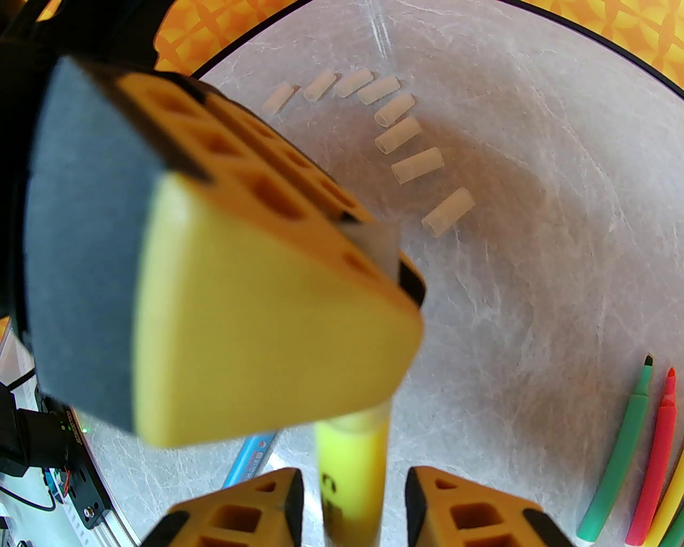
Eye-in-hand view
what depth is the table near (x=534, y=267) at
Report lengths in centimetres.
around 20.2 cm

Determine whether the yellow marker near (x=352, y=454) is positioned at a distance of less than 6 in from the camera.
yes

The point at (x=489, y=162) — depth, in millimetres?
around 234 mm

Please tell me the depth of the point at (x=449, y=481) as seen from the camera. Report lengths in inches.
around 3.0 in

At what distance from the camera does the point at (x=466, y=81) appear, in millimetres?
around 265 mm

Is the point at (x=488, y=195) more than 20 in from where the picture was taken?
no

